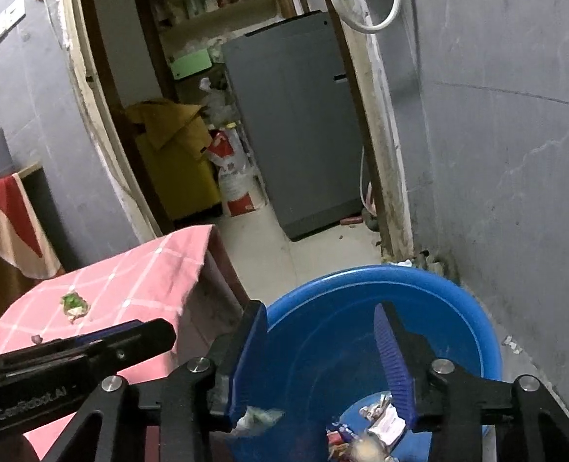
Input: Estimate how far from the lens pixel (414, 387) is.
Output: 0.067 m from the camera.
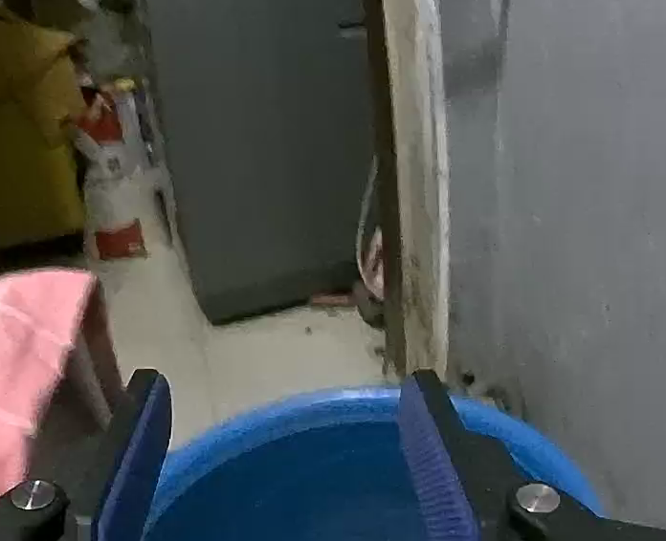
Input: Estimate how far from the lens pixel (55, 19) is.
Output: 1.563 m from the camera.
